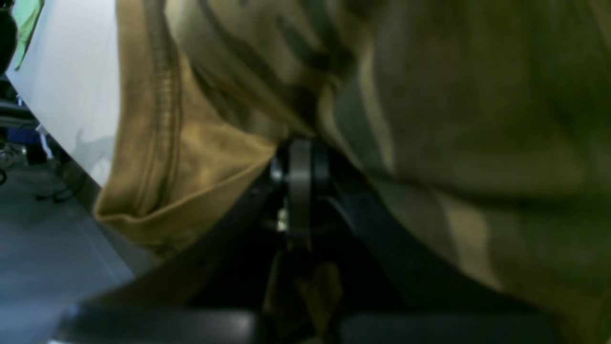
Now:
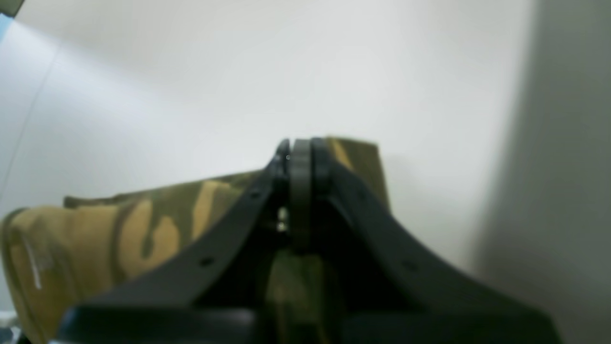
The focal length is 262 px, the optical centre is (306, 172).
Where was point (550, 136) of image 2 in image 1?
out of view
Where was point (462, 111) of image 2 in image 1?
out of view
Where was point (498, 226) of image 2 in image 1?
out of view
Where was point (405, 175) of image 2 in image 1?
out of view
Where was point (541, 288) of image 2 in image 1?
out of view
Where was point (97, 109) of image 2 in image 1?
out of view
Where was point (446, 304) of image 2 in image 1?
on the gripper
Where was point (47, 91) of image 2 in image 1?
out of view
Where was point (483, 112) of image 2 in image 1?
out of view
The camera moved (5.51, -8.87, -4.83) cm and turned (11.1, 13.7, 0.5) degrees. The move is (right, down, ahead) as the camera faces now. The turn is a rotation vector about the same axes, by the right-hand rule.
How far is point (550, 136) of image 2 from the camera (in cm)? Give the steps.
Match in image 1: out of view, so can't triangulate
Depth by eye ≈ 12.6 cm
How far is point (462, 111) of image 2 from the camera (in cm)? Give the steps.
Match in image 1: out of view, so can't triangulate
Depth by eye ≈ 13.9 cm
